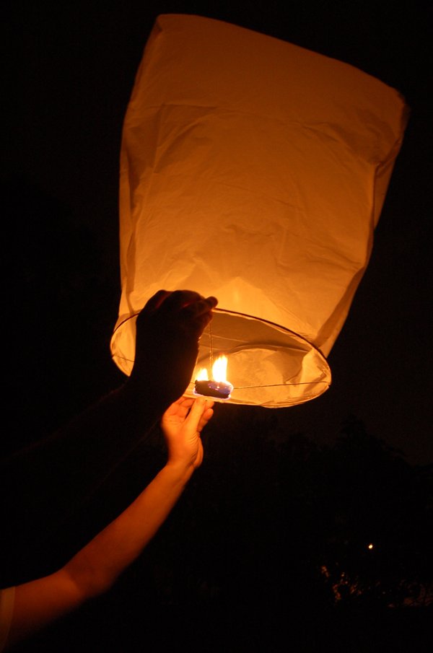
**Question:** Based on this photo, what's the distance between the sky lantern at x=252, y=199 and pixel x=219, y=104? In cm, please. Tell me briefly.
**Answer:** Around 20.6 cm, point to point.

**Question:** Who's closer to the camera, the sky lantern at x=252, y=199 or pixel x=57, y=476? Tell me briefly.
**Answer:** I'd say pixel x=57, y=476.

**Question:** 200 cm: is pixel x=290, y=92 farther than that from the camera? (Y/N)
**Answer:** N

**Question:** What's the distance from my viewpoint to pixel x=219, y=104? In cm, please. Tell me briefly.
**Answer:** It's about 96.7 cm away.

